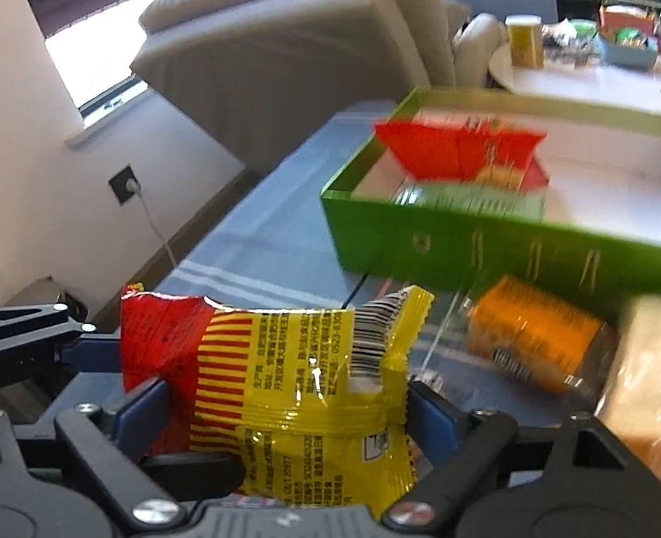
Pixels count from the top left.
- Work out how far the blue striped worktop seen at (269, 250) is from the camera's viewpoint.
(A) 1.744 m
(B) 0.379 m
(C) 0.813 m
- B
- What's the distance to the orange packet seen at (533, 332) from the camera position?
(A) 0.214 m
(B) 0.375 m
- A
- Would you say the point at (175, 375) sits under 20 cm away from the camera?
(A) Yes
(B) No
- A
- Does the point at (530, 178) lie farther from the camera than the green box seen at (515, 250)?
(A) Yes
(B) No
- A
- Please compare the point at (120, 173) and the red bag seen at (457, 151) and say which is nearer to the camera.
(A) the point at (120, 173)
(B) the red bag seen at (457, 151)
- B
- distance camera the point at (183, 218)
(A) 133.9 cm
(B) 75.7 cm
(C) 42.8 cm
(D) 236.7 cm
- A
